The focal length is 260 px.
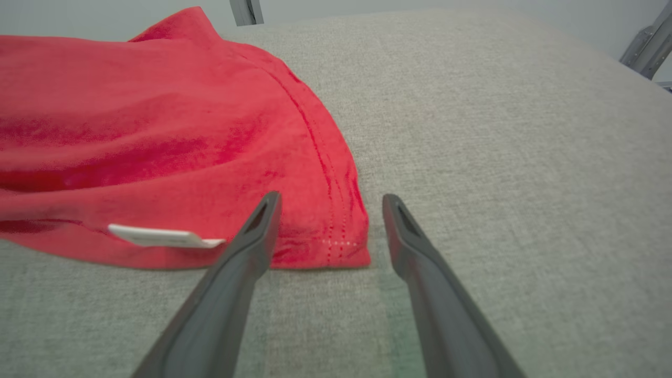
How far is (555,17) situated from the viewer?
57.3 centimetres

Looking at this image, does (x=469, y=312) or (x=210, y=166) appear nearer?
(x=469, y=312)

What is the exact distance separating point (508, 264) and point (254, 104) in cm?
15.9

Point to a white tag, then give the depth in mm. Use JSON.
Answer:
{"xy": [163, 237], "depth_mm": 101}

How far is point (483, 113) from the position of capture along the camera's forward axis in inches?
6.37

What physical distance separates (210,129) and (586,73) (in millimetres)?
282

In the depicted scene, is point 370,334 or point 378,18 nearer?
point 370,334

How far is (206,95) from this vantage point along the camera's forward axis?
0.530 ft

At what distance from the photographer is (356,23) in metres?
0.28

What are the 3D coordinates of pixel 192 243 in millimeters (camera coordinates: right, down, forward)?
(-58, 24, 105)

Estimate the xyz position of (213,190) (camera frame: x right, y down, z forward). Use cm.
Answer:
(-5.5, 0.2, 11.9)

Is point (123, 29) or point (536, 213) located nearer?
point (536, 213)

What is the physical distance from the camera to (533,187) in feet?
0.41

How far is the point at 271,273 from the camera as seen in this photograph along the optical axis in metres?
0.11

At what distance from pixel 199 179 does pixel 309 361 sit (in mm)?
90

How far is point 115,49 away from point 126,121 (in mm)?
103

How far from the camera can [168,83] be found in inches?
6.93

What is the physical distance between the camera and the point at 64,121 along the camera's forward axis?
0.13m
